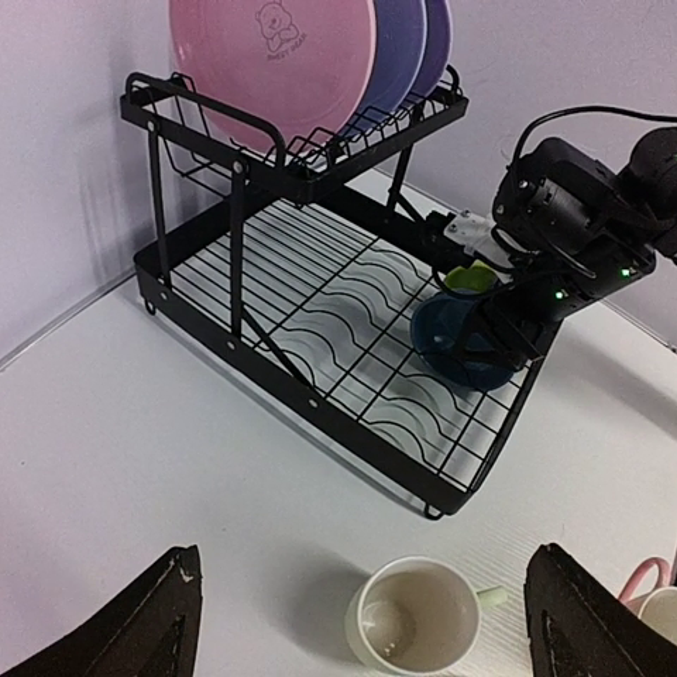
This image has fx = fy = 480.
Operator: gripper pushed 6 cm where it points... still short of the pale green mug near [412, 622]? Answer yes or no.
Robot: yes
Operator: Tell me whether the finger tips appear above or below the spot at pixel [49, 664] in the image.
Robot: The finger tips appear above the spot at pixel [49, 664] in the image.
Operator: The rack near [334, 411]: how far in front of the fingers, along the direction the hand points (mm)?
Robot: 265 mm ahead.
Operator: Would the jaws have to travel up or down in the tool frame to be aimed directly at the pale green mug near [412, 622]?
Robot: Move the gripper down.
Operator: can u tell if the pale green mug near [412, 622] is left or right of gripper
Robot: Right!
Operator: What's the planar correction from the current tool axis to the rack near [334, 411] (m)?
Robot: The gripper should go 0.025 m to the left and 0.141 m down.
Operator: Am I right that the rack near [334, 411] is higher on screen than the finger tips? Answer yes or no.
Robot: Yes.
